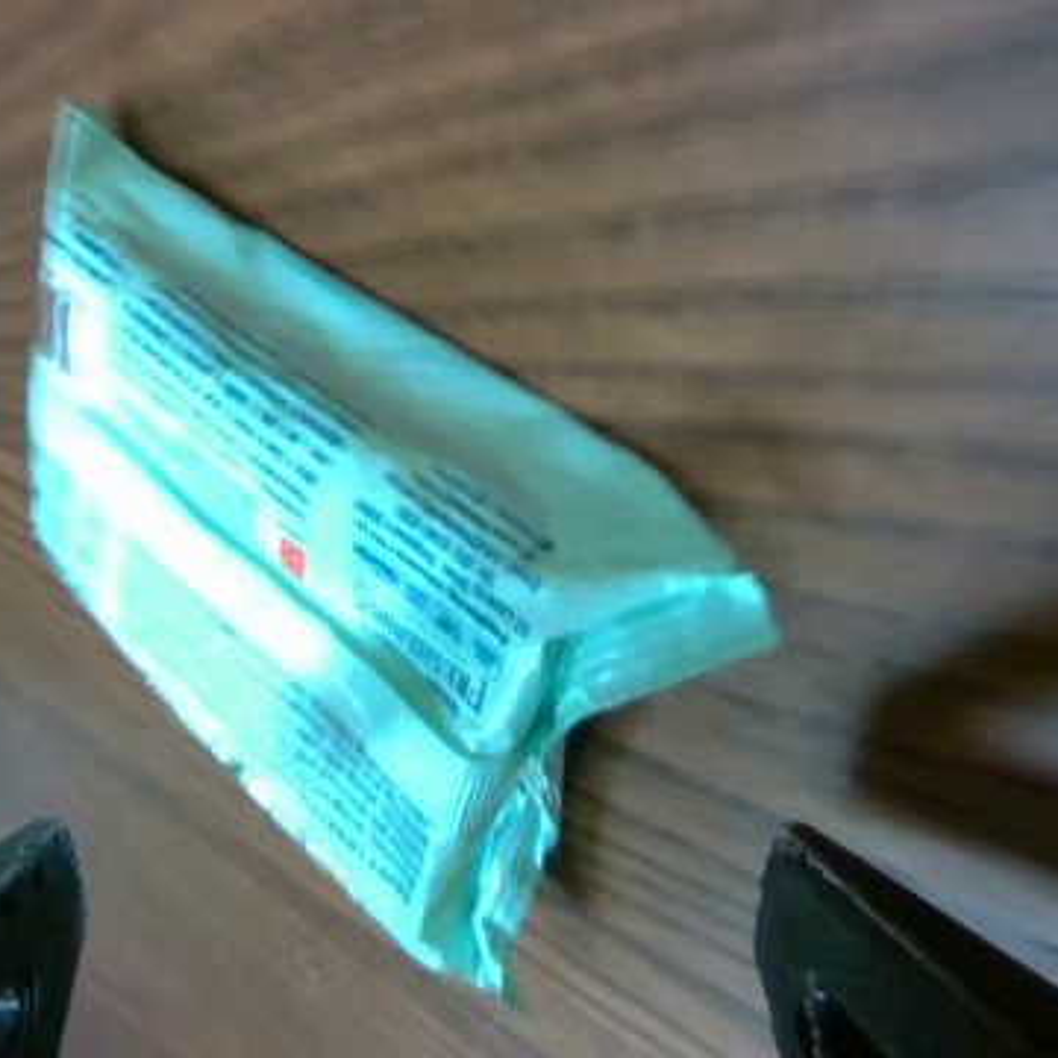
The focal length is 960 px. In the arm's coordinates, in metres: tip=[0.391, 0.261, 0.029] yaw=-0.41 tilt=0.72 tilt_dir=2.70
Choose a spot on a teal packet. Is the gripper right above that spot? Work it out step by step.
Teal packet: at (395, 574)
Where the gripper would land: (531, 778)
Offset right in the image ~ -0.018 m
Offset up in the image ~ 0.021 m
Image right, in the arm's axes = (cos(yaw), sin(yaw)) = (cos(-0.41), sin(-0.41)) = (0.917, -0.399)
Image up, in the arm's axes = (-sin(yaw), cos(yaw)) = (0.399, 0.917)
Move = offset right * image right + offset up * image up = -0.018 * (0.917, -0.399) + 0.021 * (0.399, 0.917) = (-0.008, 0.026) m
Goal = tip + move = (0.391, 0.261) + (-0.008, 0.026) = (0.383, 0.287) m
Distance to move = sqrt((-0.008)**2 + 0.026**2) = 0.027 m
Lined up (within 0.02 m)? 0.027 >= 0.02, so no
